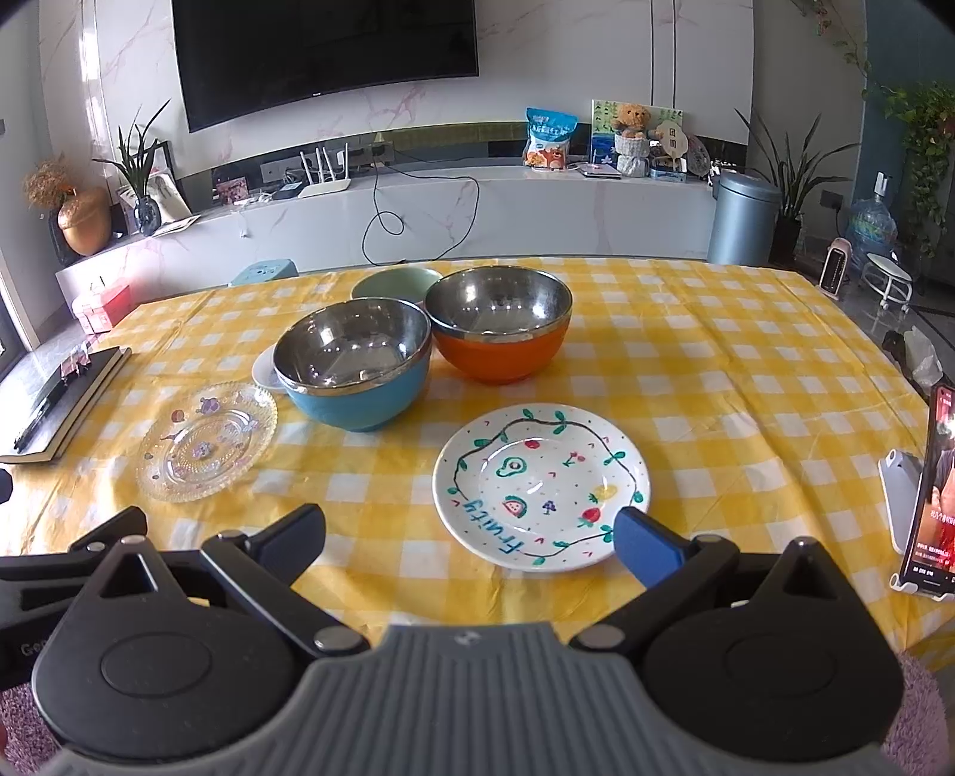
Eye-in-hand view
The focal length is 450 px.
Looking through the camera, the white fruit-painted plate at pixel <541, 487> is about 30.1 cm away.
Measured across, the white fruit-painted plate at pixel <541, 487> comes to 14.9 cm.
